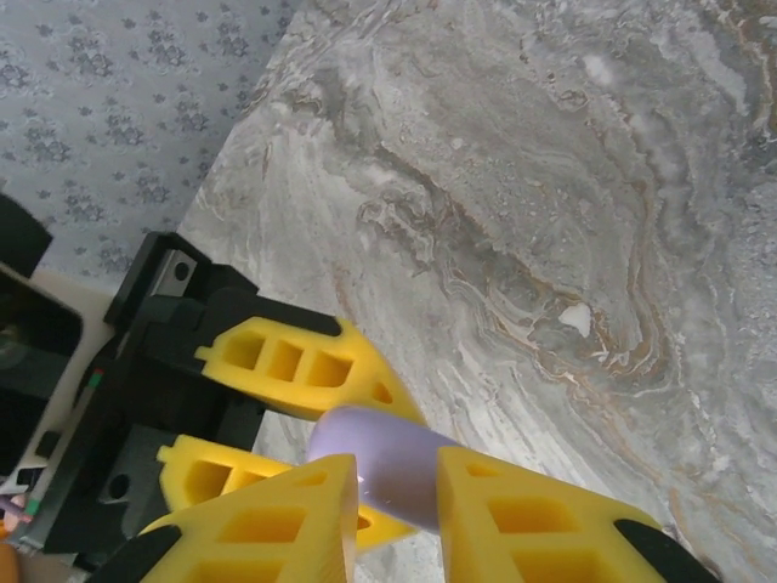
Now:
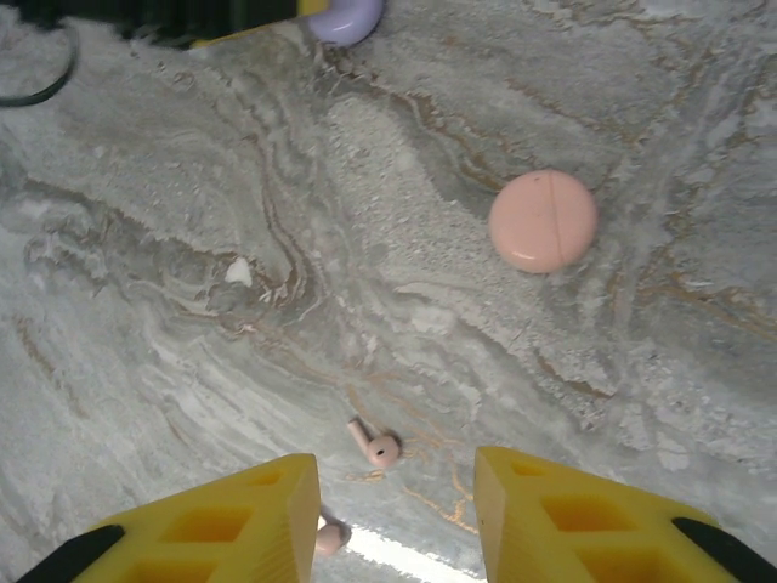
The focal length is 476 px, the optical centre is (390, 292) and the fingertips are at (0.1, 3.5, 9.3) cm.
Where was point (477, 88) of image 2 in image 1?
out of view
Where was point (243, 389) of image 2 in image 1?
[543, 432]
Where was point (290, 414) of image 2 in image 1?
[589, 482]
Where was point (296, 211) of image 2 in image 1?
[670, 284]
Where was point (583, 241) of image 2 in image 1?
out of view
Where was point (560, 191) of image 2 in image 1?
out of view
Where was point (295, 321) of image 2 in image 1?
[629, 395]
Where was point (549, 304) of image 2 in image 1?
out of view
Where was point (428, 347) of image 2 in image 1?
out of view
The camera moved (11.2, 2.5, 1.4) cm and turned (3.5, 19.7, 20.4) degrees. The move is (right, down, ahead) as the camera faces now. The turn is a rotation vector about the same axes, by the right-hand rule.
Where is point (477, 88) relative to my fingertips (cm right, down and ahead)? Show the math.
Match in image 1: out of view, so can't triangulate
Depth by eye ≈ 26.2 cm
Right of the camera = (x - centre x) * depth / focal length = (477 - 390) * 26.2 / 476 = 4.8 cm
Down from the camera = (y - centre y) * depth / focal length = (88 - 292) * 26.2 / 476 = -11.2 cm
From the fingertips = (right, down, depth) - fingertips = (4.8, -11.2, 26.2) - (0.1, 3.5, 9.3) = (4.7, -14.7, 16.9) cm
Would the fingertips close on that exact spot? no
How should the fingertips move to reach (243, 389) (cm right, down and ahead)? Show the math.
Match in image 1: (543, 432)
Lens distortion: small
Corrected for the turn = (543, 432) rotated by (-3.5, -19.7, -20.4) degrees = (420, 422)
Disparity in x = 420 - 243 = 177 px
Pixels from centre = 420 - 390 = 30 px
Depth = (focal length * move right - pixels from centre * move ahead) / disparity = (476 * 11.2 - 30 * 1.4) / 177 = (5331.2 - 42) / 177 = 5289.2 / 177 = 29.9 cm
Right of the camera = (x - centre x) * depth / focal length = (243 - 390) * 29.9 / 476 = -9.2 cm
Down from the camera = (y - centre y) * depth / focal length = (389 - 292) * 29.9 / 476 = 6.1 cm
From the fingertips = (right, down, depth) - fingertips = (-9.2, 6.1, 29.9) - (0.1, 3.5, 9.3) = (-9.3, 2.6, 20.6) cm
Would the fingertips close on that exact spot? no
